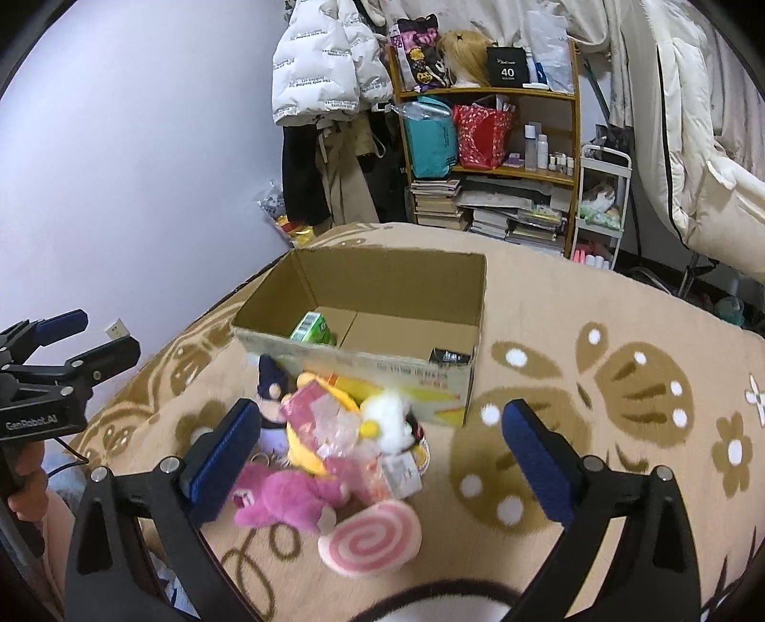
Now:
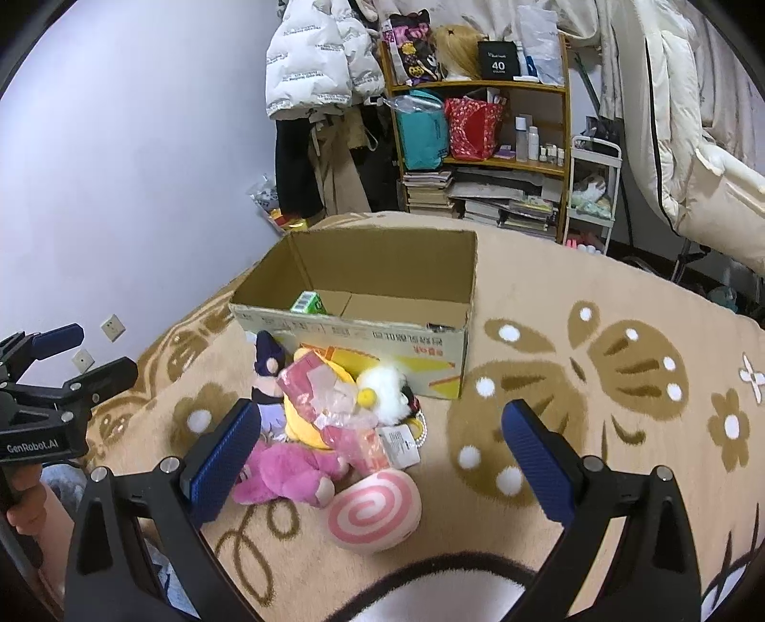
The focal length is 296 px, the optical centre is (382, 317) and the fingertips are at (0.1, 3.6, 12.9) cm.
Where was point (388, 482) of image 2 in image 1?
[389, 513]
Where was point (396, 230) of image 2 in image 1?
[402, 251]
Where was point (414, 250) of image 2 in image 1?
[422, 273]
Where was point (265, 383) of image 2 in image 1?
[267, 408]
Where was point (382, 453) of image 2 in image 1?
[384, 483]
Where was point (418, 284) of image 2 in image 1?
[424, 306]
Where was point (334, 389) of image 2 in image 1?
[337, 420]
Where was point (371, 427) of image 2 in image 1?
[373, 457]
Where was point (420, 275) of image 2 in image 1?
[426, 298]
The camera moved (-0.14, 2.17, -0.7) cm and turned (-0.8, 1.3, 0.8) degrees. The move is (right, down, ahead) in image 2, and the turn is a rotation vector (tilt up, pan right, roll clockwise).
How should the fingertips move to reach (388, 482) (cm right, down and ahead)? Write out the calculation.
In image 1: (389, 513)
Lens distortion: too large to triangulate
Depth ≈ 19.5 cm
Right of the camera ≈ 0.5 cm
Down from the camera ≈ 12.3 cm
From the fingertips = (right, down, depth) - fingertips = (0.5, 12.3, 19.5) - (0.1, 3.6, 12.9) = (0.4, 8.7, 6.6) cm
Between the fingers? no
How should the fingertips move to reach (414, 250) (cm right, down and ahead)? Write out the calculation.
In image 1: (422, 273)
Lens distortion: small
With the camera's turn undone = (422, 273) rotated by (0.8, -1.3, -0.8) degrees = (415, 268)
Shift in y = 268 - 250 = 18 px
Pixels from centre = 268 - 317 = -49 px
Depth = (focal length * move down - pixels from centre * move ahead) / shift = (296 * 2.17 - (-49) * (-0.7)) / 18 = (642.32 - 34.3) / 18 = 608.02 / 18 = 33.8 cm
Right of the camera ≈ 3.8 cm
Down from the camera ≈ -7.8 cm
From the fingertips = (right, down, depth) - fingertips = (3.8, -7.8, 33.8) - (0.1, 3.6, 12.9) = (3.7, -11.4, 20.9) cm
Between the fingers? no
